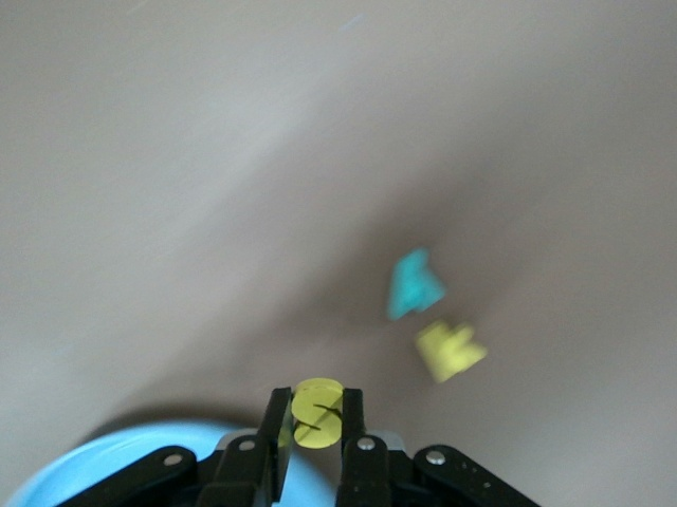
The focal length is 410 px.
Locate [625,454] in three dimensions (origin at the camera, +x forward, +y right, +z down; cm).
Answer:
(27.1, 18.9, 13.1)

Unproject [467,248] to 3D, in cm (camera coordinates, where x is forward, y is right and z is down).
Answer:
(23.3, 7.1, -0.5)

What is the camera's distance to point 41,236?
0.703ft

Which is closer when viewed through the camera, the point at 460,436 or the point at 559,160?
the point at 559,160

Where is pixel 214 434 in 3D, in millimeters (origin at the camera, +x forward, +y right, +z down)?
(217, -68, 94)

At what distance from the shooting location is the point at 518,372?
25.2 cm

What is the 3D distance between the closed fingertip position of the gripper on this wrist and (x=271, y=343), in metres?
0.08

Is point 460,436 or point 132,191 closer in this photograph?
point 132,191

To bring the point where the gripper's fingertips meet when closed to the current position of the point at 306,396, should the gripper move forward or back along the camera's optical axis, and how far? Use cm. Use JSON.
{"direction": "back", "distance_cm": 1.8}

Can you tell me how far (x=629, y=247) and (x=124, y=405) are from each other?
311 mm

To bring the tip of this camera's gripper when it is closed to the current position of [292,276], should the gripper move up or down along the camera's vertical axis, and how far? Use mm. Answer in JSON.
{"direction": "up", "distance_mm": 52}

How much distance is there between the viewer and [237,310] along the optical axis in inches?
9.08

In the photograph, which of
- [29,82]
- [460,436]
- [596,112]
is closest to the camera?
[29,82]

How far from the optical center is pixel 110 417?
0.778 ft

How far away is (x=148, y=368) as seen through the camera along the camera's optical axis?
0.23 metres

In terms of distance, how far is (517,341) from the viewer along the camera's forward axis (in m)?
0.25

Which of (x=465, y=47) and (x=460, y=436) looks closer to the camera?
(x=465, y=47)

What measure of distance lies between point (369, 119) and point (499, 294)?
0.12 metres

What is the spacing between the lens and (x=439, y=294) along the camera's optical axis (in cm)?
23.7

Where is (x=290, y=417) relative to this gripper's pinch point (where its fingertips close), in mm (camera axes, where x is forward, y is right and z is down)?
(-13, -9, -3)

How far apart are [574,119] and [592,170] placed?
3.1 centimetres

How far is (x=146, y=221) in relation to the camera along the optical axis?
0.22m

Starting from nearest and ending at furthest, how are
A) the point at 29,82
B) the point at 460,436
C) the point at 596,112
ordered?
1. the point at 29,82
2. the point at 596,112
3. the point at 460,436

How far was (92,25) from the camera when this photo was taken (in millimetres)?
197

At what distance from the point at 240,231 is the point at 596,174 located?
0.20 meters

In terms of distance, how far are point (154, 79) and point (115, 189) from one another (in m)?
0.06

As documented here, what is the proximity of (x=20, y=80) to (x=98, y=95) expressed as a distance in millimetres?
36
